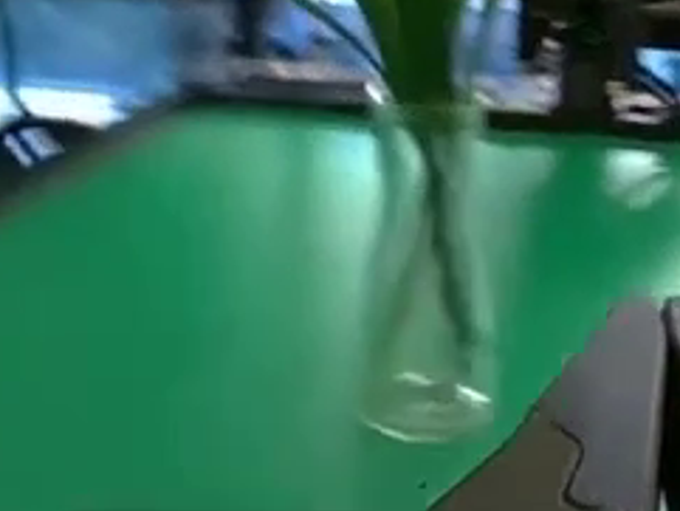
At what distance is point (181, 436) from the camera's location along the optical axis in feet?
1.390

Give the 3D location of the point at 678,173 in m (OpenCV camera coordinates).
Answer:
(0.266, -0.064, 0.688)

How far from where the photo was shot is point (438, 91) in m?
0.342

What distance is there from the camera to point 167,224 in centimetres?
63.3

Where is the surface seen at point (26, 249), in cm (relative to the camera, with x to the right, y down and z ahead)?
(-17.9, -0.5, 60.3)

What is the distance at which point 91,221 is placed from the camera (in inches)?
25.25

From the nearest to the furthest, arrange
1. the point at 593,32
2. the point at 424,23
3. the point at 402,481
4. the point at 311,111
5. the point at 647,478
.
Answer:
the point at 647,478
the point at 424,23
the point at 402,481
the point at 593,32
the point at 311,111

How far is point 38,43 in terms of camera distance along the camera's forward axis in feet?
8.765

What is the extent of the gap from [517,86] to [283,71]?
0.231m

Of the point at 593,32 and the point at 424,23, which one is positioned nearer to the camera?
the point at 424,23

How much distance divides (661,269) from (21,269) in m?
0.374

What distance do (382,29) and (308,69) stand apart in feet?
1.918

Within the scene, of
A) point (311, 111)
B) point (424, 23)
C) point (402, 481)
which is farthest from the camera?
point (311, 111)

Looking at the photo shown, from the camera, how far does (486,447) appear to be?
400mm

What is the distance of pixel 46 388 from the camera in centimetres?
46.6

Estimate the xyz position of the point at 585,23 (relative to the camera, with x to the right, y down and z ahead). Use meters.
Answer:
(0.203, -0.194, 0.733)

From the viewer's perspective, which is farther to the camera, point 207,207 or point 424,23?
point 207,207

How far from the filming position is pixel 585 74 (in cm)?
75.4

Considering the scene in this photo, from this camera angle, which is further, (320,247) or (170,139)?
(170,139)

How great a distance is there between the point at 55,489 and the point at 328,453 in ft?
0.341

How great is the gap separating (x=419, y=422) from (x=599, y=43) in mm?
453

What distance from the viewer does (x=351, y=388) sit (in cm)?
44.8

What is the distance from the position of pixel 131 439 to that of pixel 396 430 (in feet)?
0.364
